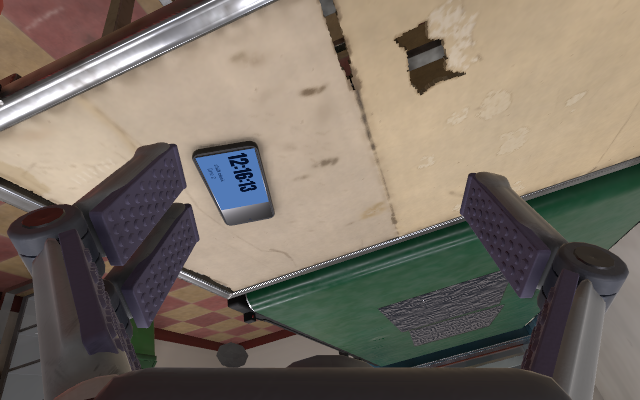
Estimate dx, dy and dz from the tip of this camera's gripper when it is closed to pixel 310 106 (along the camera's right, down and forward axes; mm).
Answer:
(-13, -102, 237)

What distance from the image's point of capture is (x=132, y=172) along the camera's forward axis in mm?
103

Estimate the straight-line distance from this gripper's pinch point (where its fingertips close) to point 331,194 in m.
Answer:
0.387

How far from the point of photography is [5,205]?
1470 mm

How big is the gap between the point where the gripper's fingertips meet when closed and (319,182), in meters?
0.356

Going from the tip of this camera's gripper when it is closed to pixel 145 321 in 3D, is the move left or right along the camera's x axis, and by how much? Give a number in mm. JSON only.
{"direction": "left", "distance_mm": 57}

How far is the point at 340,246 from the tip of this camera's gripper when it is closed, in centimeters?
55.6

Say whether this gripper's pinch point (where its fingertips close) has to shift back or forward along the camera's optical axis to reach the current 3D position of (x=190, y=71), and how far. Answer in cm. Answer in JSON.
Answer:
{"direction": "forward", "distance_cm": 17.5}

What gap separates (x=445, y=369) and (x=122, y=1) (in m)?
0.702

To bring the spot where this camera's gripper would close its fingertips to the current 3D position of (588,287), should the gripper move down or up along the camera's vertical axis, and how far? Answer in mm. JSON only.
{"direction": "down", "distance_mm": 21}

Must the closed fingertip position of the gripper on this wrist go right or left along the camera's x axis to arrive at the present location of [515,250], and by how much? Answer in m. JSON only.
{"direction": "right", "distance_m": 0.056}

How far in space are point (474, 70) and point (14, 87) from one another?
444mm

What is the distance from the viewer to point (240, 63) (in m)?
0.311

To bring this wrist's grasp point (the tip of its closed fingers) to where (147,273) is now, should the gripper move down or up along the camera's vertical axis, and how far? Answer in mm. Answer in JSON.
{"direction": "down", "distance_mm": 23}

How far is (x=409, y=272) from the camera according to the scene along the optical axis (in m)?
0.824

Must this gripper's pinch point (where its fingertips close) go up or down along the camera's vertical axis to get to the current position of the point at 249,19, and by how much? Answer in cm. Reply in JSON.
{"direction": "up", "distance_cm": 14.9}

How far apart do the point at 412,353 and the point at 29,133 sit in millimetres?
2264

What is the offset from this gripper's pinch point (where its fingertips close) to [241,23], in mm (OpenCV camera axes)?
(-68, -146, 149)

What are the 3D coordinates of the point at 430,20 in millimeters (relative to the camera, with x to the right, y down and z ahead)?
(102, -166, 315)

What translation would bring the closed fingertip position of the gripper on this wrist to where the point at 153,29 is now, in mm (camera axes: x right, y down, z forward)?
(-134, -134, 135)
